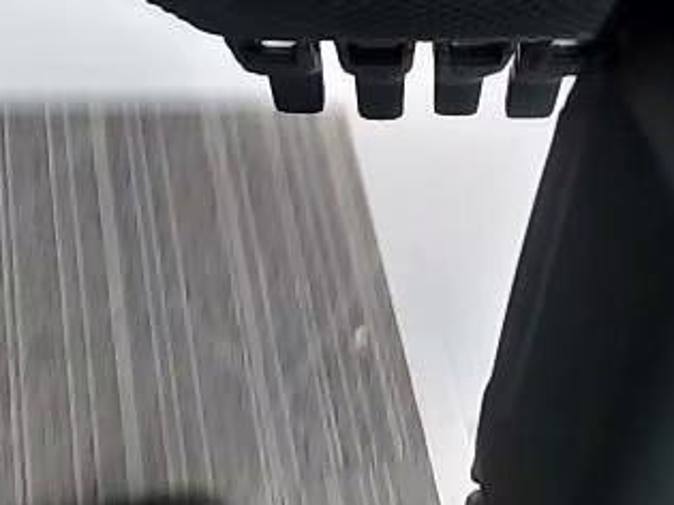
Tell me the distance from the viewpoint to the point at (337, 401).
Answer:
Roughly 0.675 m from the viewpoint.
Depth of the point at (653, 159) from the viewer?
Answer:
Around 0.049 m.
depth of the point at (572, 58)
Answer:
I'd estimate 0.070 m.
Is the point at (508, 469) more than 0.1 m from where the picture was taken? (yes/no)
Answer:
no
How far off is the point at (407, 401) from whoever took this picture?
Answer:
Close to 0.677 m.
How long would a straight line from the point at (653, 159) to the point at (572, 58) be?
Answer:
Best guess: 0.026 m.
Let me know the depth of the point at (123, 332).
Answer:
Around 0.644 m.
From the point at (116, 191), how far is the point at (508, 469)?
Answer:
That's roughly 0.672 m.
